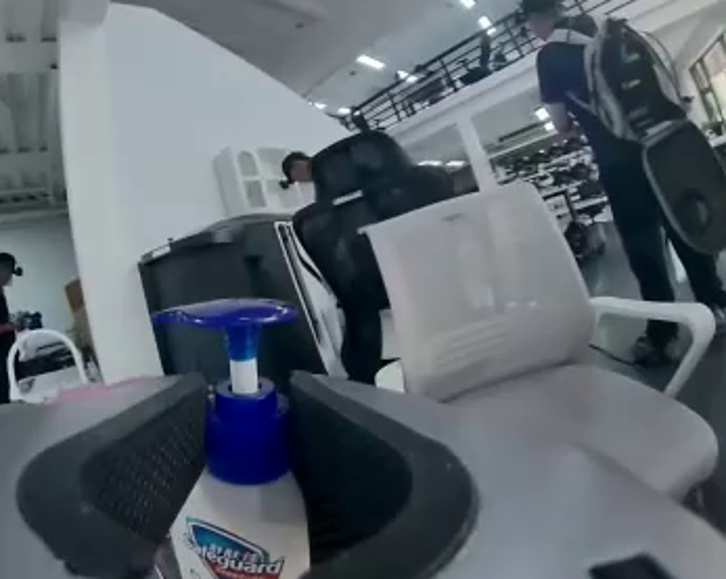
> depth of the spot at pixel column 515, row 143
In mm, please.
~5284 millimeters.
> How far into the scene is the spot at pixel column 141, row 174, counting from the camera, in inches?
~68.6 inches.
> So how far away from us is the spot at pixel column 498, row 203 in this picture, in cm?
~78.9 centimeters.
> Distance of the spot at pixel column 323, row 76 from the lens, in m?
~5.953 meters.
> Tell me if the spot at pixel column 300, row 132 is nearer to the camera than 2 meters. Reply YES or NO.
NO.
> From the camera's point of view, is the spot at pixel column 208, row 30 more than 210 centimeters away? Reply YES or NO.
YES.
